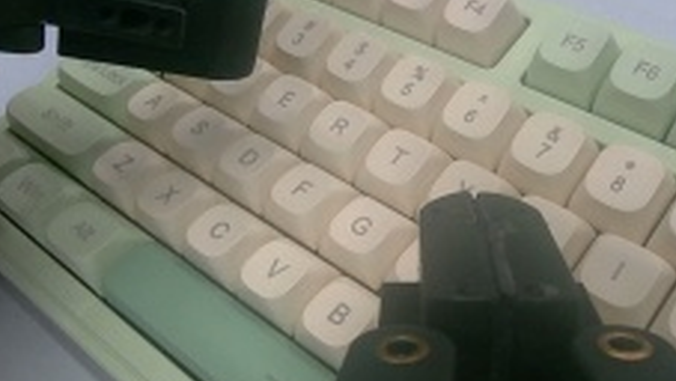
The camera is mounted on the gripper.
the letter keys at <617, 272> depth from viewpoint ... 0.12 m
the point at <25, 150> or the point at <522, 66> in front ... the point at <522, 66>
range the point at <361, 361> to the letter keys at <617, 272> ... 0.07 m
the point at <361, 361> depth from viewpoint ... 0.07 m
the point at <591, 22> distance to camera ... 0.15 m
